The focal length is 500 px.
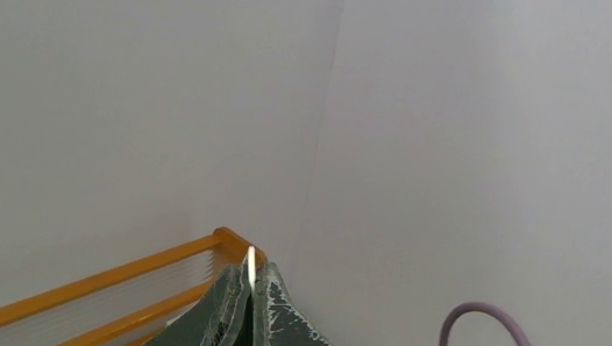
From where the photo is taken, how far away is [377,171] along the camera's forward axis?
88.3 cm

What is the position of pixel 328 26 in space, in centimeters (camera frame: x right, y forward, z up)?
(3.7, 85.1, 24.6)

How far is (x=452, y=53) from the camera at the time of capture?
0.768 metres

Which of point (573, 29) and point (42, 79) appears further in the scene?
point (573, 29)

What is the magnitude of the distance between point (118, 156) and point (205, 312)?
1.814ft

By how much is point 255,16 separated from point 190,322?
66.5 cm

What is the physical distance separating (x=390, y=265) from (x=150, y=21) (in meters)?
0.574

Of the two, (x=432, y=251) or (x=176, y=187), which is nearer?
(x=176, y=187)

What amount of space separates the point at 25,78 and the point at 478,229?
65.2cm

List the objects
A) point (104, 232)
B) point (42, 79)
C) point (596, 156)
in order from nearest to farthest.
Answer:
point (42, 79) < point (104, 232) < point (596, 156)

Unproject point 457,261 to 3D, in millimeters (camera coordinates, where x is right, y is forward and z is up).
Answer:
(245, 819, -145)

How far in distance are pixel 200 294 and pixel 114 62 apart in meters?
0.300

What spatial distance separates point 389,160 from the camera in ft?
2.840

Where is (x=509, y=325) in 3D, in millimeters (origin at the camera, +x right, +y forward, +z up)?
(310, 772, -235)

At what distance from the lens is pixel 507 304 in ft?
2.551

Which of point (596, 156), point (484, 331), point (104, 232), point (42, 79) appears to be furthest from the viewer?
point (484, 331)

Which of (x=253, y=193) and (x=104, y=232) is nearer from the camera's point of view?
(x=104, y=232)

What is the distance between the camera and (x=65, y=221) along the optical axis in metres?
0.582

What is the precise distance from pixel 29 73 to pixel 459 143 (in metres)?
0.594

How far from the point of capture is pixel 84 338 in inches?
19.84

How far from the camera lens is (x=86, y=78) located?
0.540 meters

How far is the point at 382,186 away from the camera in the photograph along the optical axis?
883mm

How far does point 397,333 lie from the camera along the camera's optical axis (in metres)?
0.915
